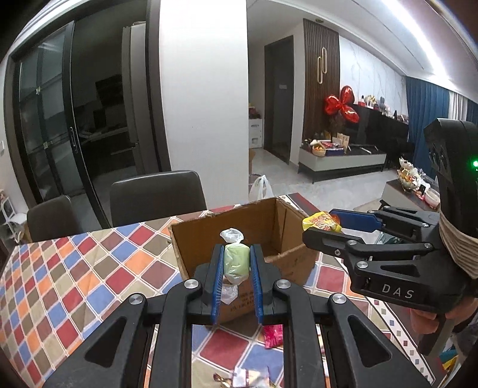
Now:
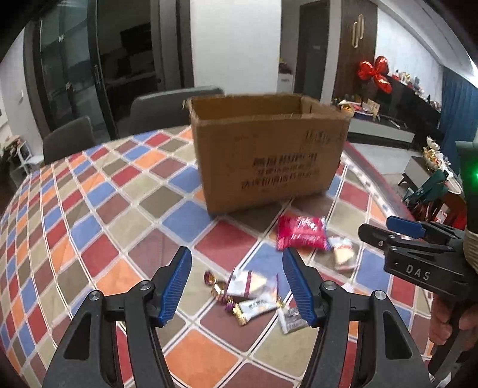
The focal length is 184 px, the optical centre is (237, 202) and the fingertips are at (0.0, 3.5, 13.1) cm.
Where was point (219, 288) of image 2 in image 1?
[226, 383]
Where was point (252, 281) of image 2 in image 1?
[250, 376]
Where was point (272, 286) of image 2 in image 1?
[265, 376]
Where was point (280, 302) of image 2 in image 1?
[273, 385]
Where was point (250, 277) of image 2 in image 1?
[247, 373]
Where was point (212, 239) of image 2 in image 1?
[212, 346]
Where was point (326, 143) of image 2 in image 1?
[301, 261]
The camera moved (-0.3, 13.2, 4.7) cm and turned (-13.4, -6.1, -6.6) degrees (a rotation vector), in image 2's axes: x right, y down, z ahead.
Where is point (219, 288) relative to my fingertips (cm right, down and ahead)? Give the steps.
Same point in image 1: (226, 383)
Lens distortion: too large to triangulate
Depth ~ 19.4 cm
Right of the camera ~ -2.0 cm
Down from the camera ~ 9.8 cm
Offset = (right, down, depth) - fingertips = (-2.0, 9.8, 19.4) - (0.0, 3.5, 13.1) = (-2.0, 6.3, 6.3) cm
Between the fingers? no
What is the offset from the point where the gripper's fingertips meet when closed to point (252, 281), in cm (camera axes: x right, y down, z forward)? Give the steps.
Same point in image 1: (250, 376)
Lens distortion: too large to triangulate
Depth ~ 20.1 cm
Right of the camera ~ 1.8 cm
Down from the camera ~ 9.2 cm
Offset = (right, down, depth) - fingertips = (1.8, 9.2, 20.1) - (0.0, 3.5, 13.1) = (1.8, 5.7, 7.0) cm
Between the fingers? no
